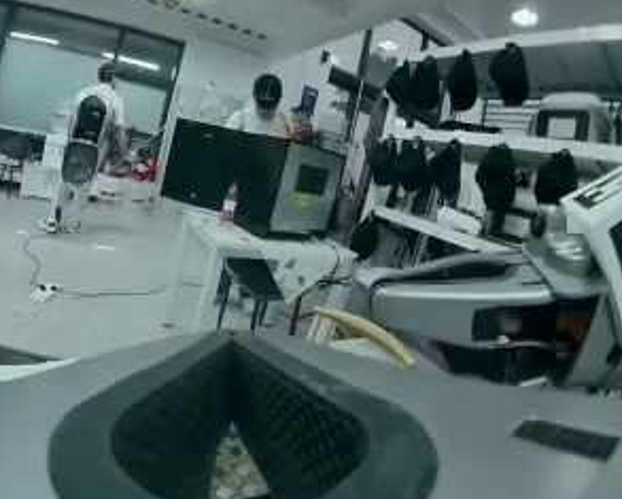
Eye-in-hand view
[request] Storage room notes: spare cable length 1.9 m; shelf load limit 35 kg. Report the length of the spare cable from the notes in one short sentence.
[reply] The spare cable is 1.9 m long.
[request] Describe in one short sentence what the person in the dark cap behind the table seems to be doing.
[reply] The person seems to be standing and working at something behind a large dark box on the table.
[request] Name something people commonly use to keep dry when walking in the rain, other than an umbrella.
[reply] A raincoat
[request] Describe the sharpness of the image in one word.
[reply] Blurry
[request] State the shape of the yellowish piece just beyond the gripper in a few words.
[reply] A long, curved arc
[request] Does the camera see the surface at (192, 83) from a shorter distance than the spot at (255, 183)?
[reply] no
